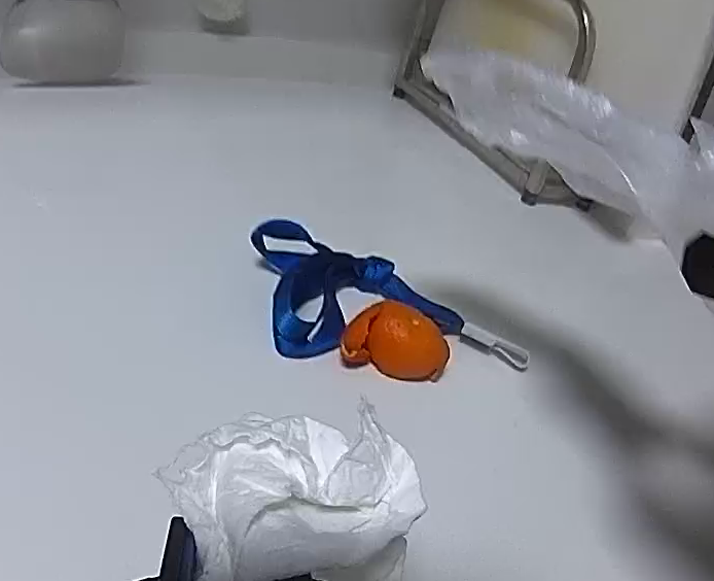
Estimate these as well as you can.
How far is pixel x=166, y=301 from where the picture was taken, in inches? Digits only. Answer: 10.6
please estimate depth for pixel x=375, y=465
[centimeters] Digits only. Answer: 11.7
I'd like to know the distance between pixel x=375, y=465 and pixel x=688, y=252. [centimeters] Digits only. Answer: 12.0
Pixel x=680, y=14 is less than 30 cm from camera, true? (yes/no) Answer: No
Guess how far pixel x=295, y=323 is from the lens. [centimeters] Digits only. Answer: 26.2
